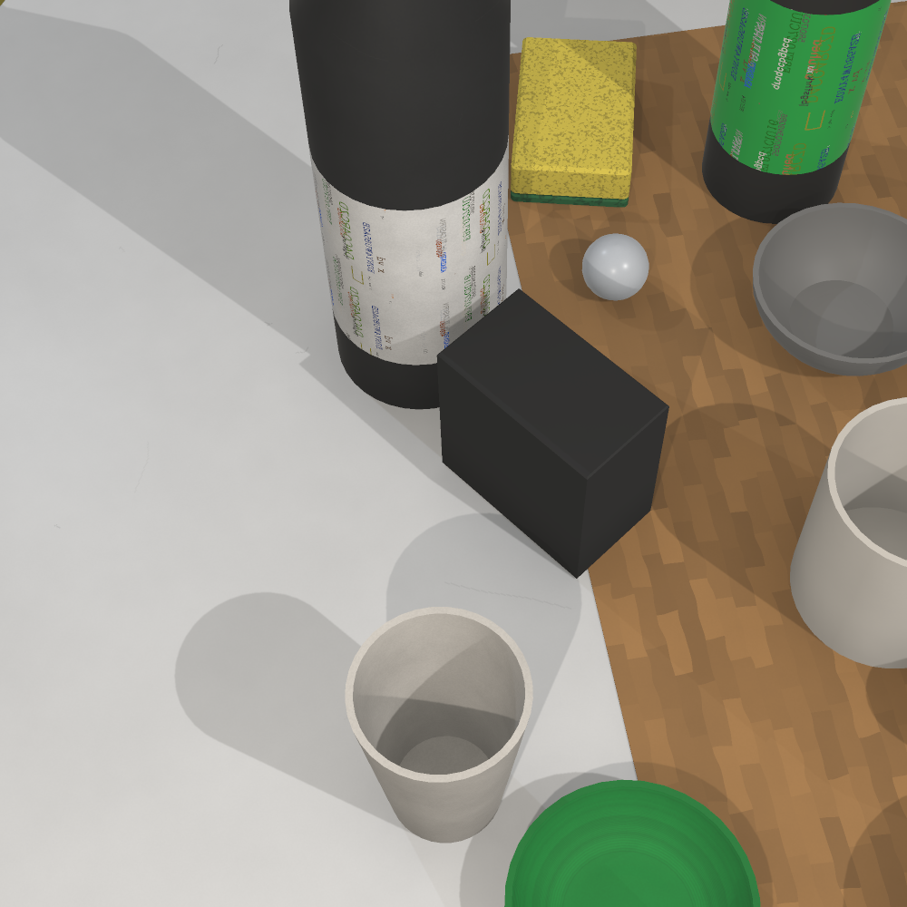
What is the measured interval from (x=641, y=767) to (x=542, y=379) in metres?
0.178

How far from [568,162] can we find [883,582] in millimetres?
305

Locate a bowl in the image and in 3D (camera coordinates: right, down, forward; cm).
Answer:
[836, 287], at (20.2, -8.7, 82.0)

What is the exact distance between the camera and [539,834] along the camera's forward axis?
0.652 metres

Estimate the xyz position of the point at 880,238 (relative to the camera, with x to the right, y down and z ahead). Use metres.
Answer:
(0.223, -0.112, 0.811)

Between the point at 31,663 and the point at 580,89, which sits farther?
the point at 580,89

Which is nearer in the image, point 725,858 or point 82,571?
point 725,858

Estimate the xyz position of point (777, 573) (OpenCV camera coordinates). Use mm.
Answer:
(154, 57, 737)

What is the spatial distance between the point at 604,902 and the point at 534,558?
0.552 ft

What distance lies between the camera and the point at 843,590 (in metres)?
0.674

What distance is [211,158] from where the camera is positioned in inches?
34.73

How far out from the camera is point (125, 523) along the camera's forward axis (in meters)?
0.759

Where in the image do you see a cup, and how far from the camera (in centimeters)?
(440, 716), 68.0 centimeters

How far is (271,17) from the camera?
3.084 feet

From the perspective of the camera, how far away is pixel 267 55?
0.923 m

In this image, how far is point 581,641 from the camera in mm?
722

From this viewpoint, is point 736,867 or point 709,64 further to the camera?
point 709,64

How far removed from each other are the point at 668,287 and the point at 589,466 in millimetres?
200

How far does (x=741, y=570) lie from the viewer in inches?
29.08
